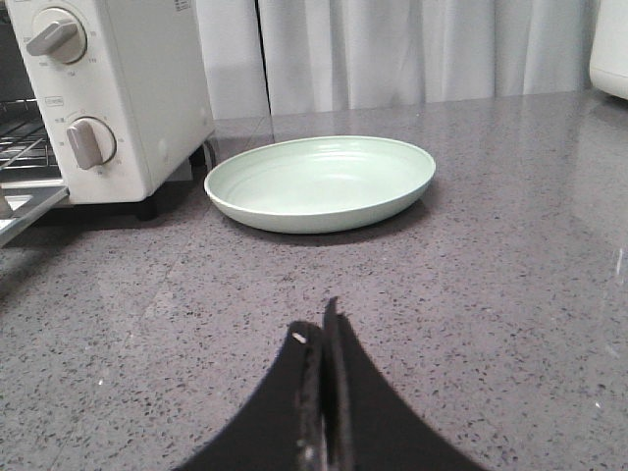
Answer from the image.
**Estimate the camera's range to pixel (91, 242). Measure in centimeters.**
That's 38.6 centimeters.

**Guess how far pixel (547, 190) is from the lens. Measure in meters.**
Depth: 0.401 meters.

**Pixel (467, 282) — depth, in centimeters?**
It's 29.0 centimeters away.

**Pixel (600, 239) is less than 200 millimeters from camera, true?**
no

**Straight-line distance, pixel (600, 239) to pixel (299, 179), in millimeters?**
The distance is about 253 millimeters.

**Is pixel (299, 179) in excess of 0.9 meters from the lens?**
no

